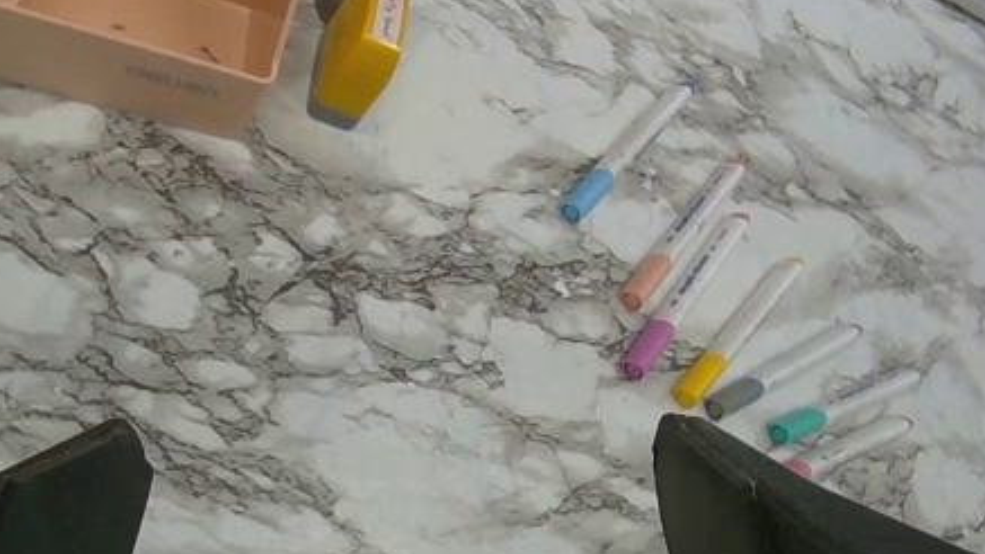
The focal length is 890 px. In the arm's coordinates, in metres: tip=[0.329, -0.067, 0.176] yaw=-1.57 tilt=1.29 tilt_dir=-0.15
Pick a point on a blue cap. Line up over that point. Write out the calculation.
Blue cap: pixel (596, 185)
Going straight down, the gripper lands at: (178, 551)
Error right in the image ≈ 0.169 m
Error up in the image ≈ 0.172 m
Image right, in the arm's axes = (cos(yaw), sin(yaw)) = (cos(-1.57), sin(-1.57)) = (0.001, -1.000)
Image up, in the arm's axes = (-sin(yaw), cos(yaw)) = (1.000, 0.001)
Move = error right · image right + error up · image up = 0.169 · (0.001, -1.000) + 0.172 · (1.000, 0.001) = (0.172, -0.169) m
New position = tip + move = (0.329, -0.067) + (0.172, -0.169) = (0.501, -0.236) m
Distance to move = √(0.172² + (-0.169)²) = 0.241 m
Lined up to begin with (within 0.02 m)? 0.241 ≥ 0.02, so no
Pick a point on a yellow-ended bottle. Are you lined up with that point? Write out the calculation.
Yellow-ended bottle: pixel (359, 50)
Going straight down, the gripper lands at: (178, 551)
Error right in the image ≈ 0.037 m
Error up in the image ≈ 0.175 m
Image right, in the arm's axes = (cos(yaw), sin(yaw)) = (cos(-1.57), sin(-1.57)) = (0.001, -1.000)
Image up, in the arm's axes = (-sin(yaw), cos(yaw)) = (1.000, 0.001)
Move = error right · image right + error up · image up = 0.037 · (0.001, -1.000) + 0.175 · (1.000, 0.001) = (0.175, -0.037) m
New position = tip + move = (0.329, -0.067) + (0.175, -0.037) = (0.504, -0.104) m
Distance to move = √(0.175² + (-0.037)²) = 0.179 m
Lined up (within 0.02 m)? 0.179 ≥ 0.02, so no
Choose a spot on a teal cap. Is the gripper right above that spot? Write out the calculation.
Teal cap: pixel (796, 426)
Going straight down, the gripper lands at: (178, 551)
Error right in the image ≈ 0.284 m
Error up in the image ≈ 0.072 m
Image right, in the arm's axes = (cos(yaw), sin(yaw)) = (cos(-1.57), sin(-1.57)) = (0.001, -1.000)
Image up, in the arm's axes = (-sin(yaw), cos(yaw)) = (1.000, 0.001)
Move = error right · image right + error up · image up = 0.284 · (0.001, -1.000) + 0.072 · (1.000, 0.001) = (0.072, -0.284) m
New position = tip + move = (0.329, -0.067) + (0.072, -0.284) = (0.401, -0.351) m
Distance to move = √(0.072² + (-0.284)²) = 0.293 m
Lined up (within 0.02 m)? 0.293 ≥ 0.02, so no
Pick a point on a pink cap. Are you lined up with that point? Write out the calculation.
Pink cap: pixel (654, 336)
Going straight down, the gripper lands at: (178, 551)
Error right in the image ≈ 0.199 m
Error up in the image ≈ 0.104 m
Image right, in the arm's axes = (cos(yaw), sin(yaw)) = (cos(-1.57), sin(-1.57)) = (0.001, -1.000)
Image up, in the arm's axes = (-sin(yaw), cos(yaw)) = (1.000, 0.001)
Move = error right · image right + error up · image up = 0.199 · (0.001, -1.000) + 0.104 · (1.000, 0.001) = (0.104, -0.199) m
New position = tip + move = (0.329, -0.067) + (0.104, -0.199) = (0.433, -0.266) m
Distance to move = √(0.104² + (-0.199)²) = 0.225 m
Lined up (within 0.02 m)? 0.225 ≥ 0.02, so no
